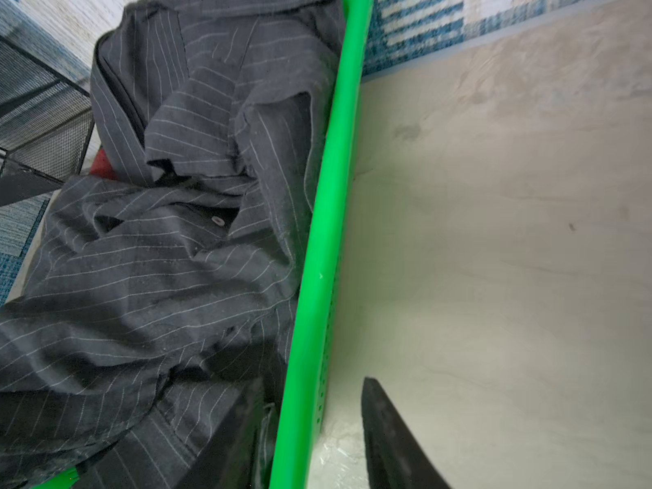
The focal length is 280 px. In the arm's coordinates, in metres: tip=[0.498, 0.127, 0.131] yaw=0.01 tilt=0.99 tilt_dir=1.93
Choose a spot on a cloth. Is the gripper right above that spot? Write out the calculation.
Cloth: pixel (101, 374)
Where the gripper would land: (386, 388)
Offset right in the picture ≈ -0.168 m
Offset up in the picture ≈ 0.010 m
Picture right, in the arm's axes = (cos(yaw), sin(yaw)) = (cos(0.01), sin(0.01)) = (1.000, 0.010)
Picture up, in the arm's axes = (-sin(yaw), cos(yaw)) = (-0.010, 1.000)
Move = offset right · picture right + offset up · picture up = -0.168 · (1.000, 0.010) + 0.010 · (-0.010, 1.000) = (-0.168, 0.008) m
Target = tip + move = (0.498, 0.127) + (-0.168, 0.008) = (0.330, 0.135) m
Distance to move = √((-0.168)² + 0.008²) = 0.168 m
Lined up (within 0.02 m)? 0.168 ≥ 0.02, so no
